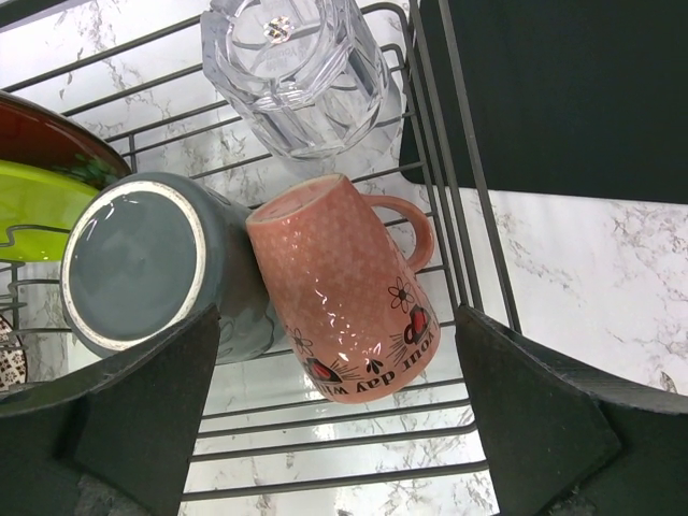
Input: Express the dark grey mug's location in a fingertip-centered frame whose axes match the camera (x forward, y right, z up). Units: centimeters.
Output: 2.1, -7.3, 2.4
